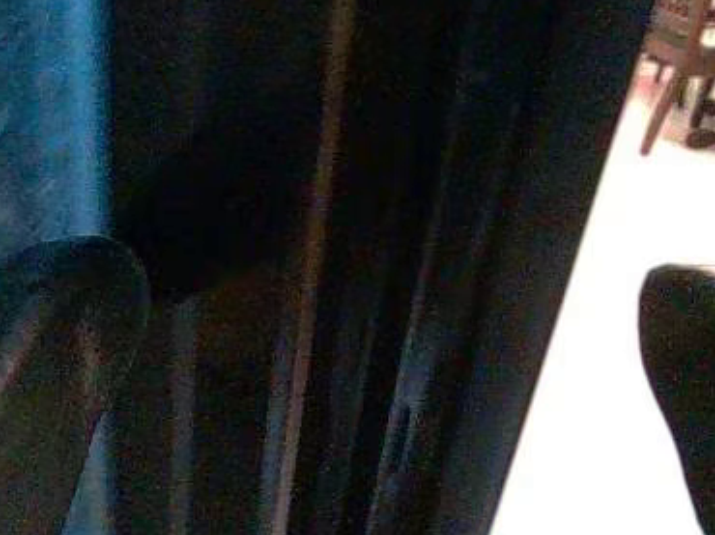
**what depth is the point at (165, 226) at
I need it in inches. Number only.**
3.9

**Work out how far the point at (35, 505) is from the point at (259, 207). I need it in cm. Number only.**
4.5

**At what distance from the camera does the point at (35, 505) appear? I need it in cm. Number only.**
7.2

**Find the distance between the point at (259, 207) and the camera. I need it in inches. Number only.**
4.0

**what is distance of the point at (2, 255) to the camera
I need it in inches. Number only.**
3.7

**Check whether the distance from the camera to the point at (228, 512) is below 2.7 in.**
no

